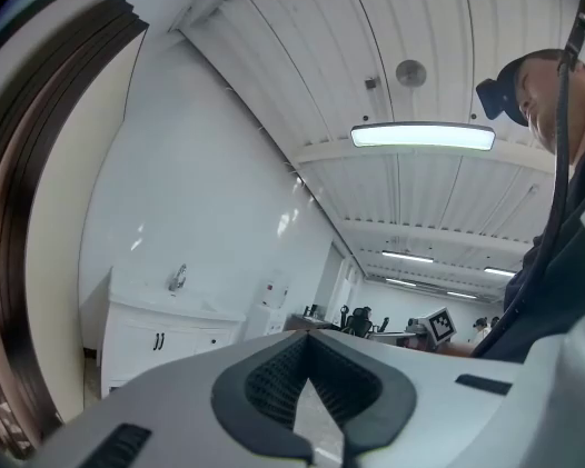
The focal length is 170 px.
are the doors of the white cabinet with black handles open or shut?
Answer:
the cabinet doors are shut.
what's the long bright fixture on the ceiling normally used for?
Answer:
lighting up the room
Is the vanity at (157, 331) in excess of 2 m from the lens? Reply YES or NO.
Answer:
NO
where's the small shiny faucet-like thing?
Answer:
it's on top of the white cabinet by the wall.
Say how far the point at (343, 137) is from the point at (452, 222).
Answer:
2.34 m
